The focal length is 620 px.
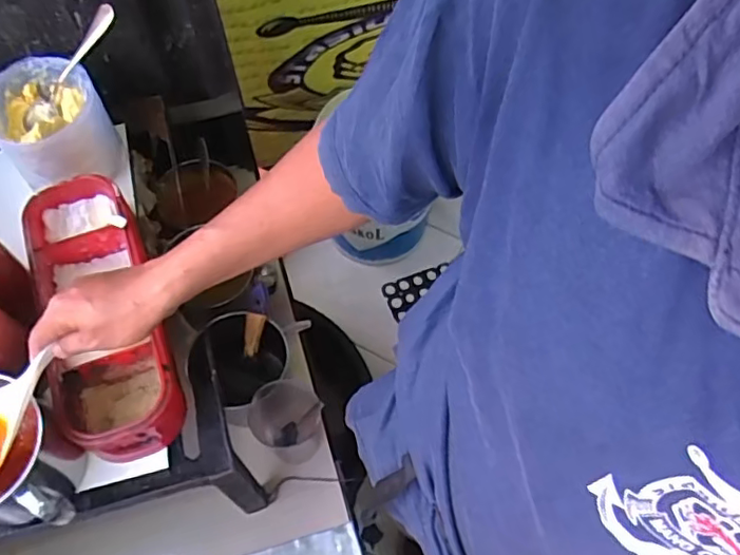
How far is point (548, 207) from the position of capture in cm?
22.8

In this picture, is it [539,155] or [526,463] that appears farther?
[526,463]

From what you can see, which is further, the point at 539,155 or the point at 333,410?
the point at 333,410

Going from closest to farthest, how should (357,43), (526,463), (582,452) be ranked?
1. (582,452)
2. (526,463)
3. (357,43)

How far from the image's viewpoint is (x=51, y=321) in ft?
1.553

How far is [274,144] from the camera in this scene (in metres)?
1.683

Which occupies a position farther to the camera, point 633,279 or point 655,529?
point 655,529

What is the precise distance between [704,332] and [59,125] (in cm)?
69.1

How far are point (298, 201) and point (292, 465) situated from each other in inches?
19.28

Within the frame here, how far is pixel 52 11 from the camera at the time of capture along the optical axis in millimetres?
706

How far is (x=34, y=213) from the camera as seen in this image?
2.183 feet

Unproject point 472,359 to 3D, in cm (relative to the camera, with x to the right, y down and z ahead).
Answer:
(5.2, 4.2, 31.5)

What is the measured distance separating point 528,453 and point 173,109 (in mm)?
789

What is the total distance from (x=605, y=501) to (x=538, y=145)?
6.03 inches

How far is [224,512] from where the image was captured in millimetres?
824

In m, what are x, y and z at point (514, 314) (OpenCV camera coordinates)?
(0.060, 0.016, 0.258)

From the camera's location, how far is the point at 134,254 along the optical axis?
2.207 feet

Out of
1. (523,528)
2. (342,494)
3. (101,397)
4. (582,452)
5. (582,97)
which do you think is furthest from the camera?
(342,494)

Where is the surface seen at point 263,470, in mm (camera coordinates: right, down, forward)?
(-145, 261, 828)

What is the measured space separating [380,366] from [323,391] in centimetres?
18.8

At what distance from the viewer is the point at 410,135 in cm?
32.1

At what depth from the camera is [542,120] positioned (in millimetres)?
218

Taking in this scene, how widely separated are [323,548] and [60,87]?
65.9 centimetres
